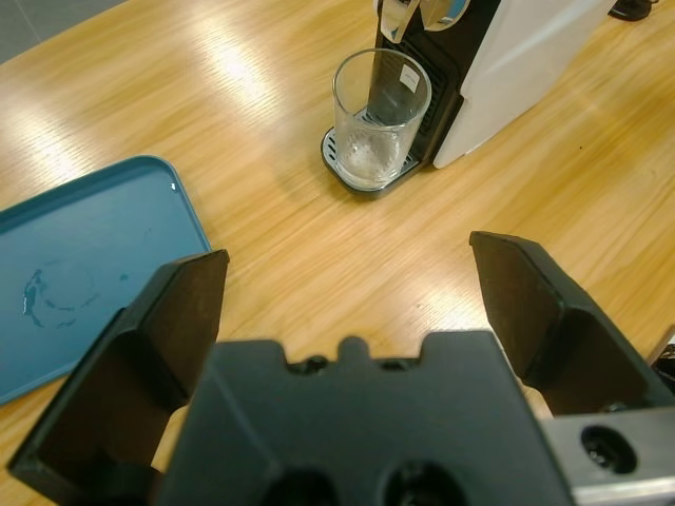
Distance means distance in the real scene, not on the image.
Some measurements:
The point at x=154, y=261 lies at a distance from the point at x=522, y=356 of about 302 millimeters.
The distance between the lens and the point at x=64, y=93 is 336 millimeters.
The point at x=154, y=261 has a depth from the camera of 287 millimeters.
The image puts the point at x=522, y=356 at a depth of 86 millimeters.
The camera is separated from the point at x=582, y=61 by 398 millimeters.
Relative to the camera, the point at x=306, y=154 sits at a depth of 332 millimeters.
The distance between the lens and the point at x=545, y=166 is 347 millimeters.
